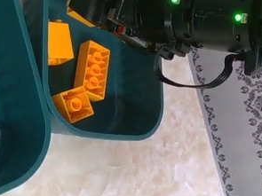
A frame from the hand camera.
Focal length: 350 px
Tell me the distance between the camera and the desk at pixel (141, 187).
0.457 meters
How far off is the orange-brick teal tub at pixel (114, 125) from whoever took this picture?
0.431 meters
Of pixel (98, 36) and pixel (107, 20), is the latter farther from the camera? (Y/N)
N
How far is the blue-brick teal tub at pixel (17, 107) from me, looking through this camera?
0.313 meters
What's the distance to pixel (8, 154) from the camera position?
0.307 meters
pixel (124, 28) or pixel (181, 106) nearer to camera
Pixel (124, 28)
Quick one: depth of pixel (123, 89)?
0.454 meters
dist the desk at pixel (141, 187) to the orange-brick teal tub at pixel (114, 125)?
0.094 meters
